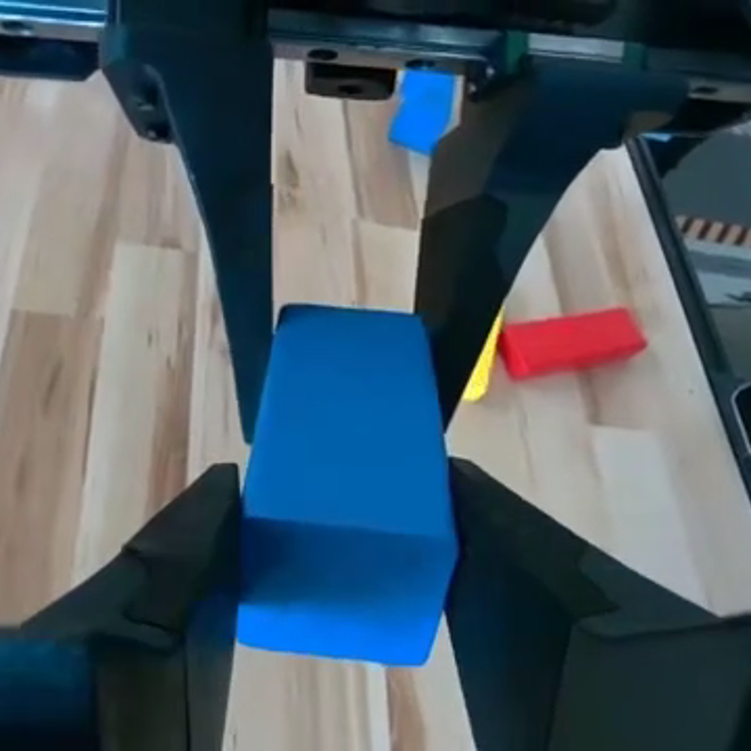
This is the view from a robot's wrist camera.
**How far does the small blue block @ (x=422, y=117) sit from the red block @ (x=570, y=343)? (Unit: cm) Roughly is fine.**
Approximately 17 centimeters.

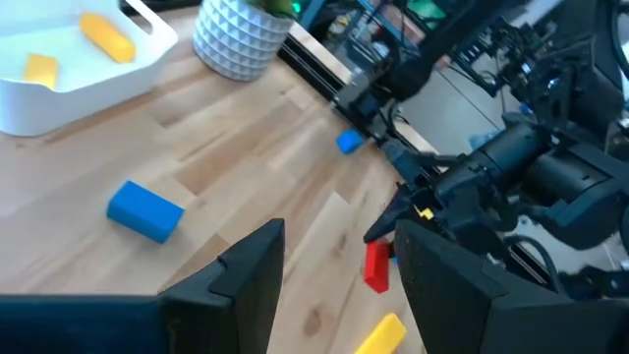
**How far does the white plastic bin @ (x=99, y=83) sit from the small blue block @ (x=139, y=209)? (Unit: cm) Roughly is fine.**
Approximately 14 centimeters.

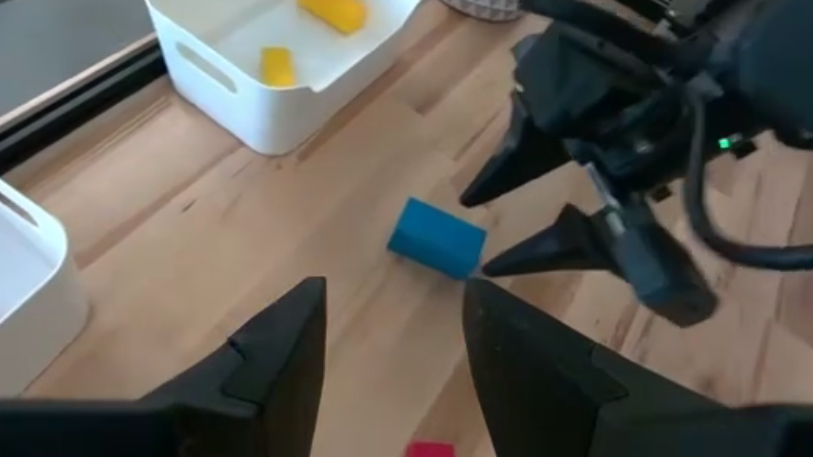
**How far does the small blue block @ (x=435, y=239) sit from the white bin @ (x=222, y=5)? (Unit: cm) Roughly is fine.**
Approximately 27 centimeters.

